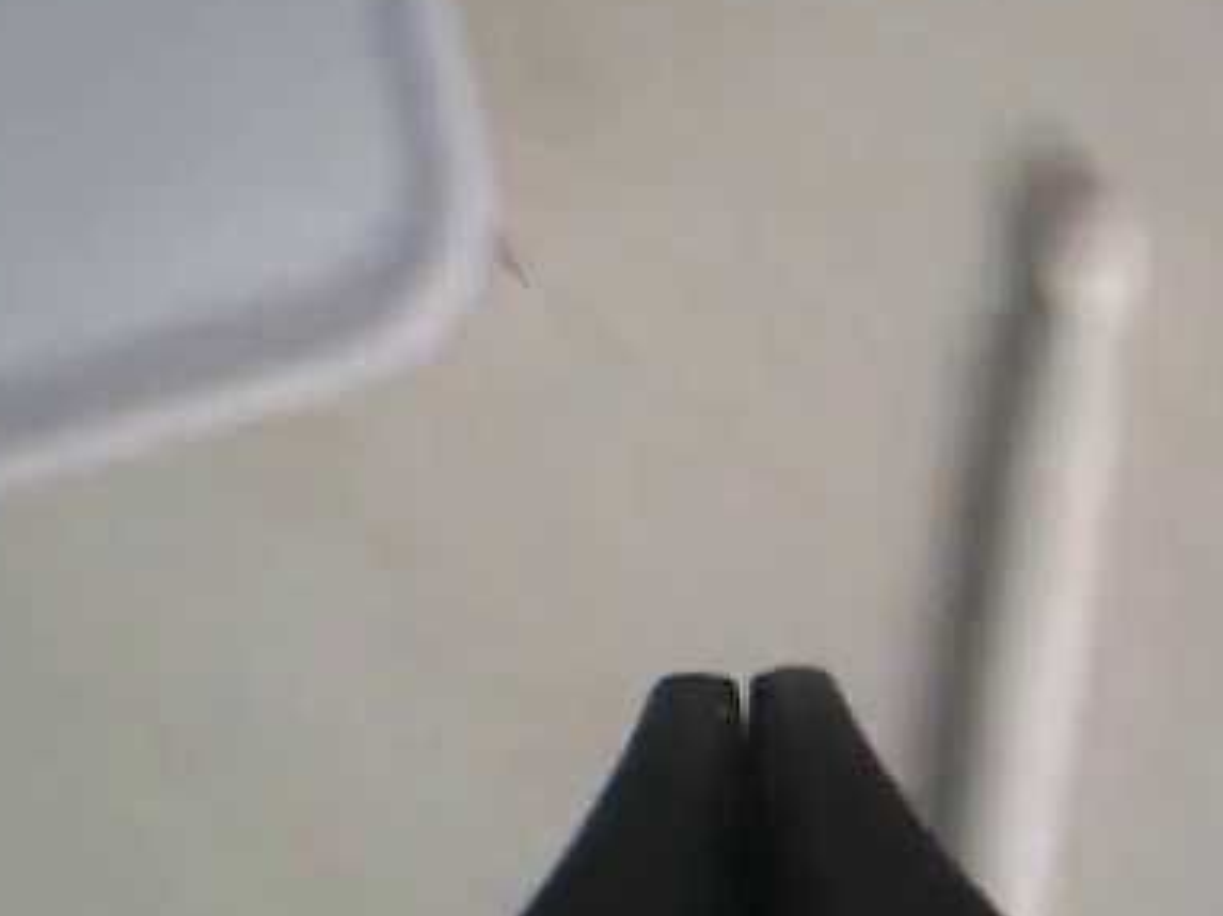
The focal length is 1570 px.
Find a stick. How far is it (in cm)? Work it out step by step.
Pixel: (1054, 546)
Edge pixels: (998, 544), (1103, 557)
Apparent size = √((1103 - 998)² + (557 - 544)²) = 106 px
Actual size ≈ 1.5 cm
Depth = focal length × actual size / apparent size = 1570 × 1.5 / 106 = 22.2 cm
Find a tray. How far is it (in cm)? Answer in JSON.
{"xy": [88, 132], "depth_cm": 26.6}
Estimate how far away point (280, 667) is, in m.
0.255
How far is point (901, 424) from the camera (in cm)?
23.7
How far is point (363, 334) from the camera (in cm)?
25.2
